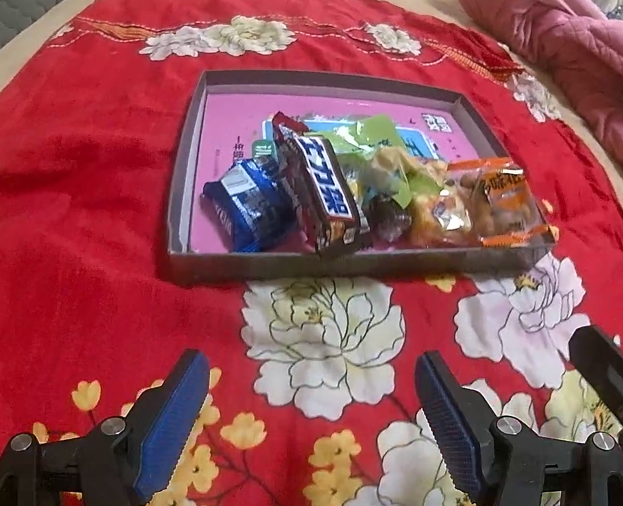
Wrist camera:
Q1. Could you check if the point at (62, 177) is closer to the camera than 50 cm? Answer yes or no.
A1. Yes.

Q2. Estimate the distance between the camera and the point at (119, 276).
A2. 20.0 cm.

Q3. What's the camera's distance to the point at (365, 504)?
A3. 14.6 cm.

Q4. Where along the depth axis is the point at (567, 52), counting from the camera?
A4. 52.7 cm.

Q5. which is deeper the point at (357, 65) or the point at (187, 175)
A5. The point at (357, 65).

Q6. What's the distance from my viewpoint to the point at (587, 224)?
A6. 33.3 cm.

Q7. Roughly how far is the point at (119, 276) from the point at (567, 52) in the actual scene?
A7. 89.5 cm.

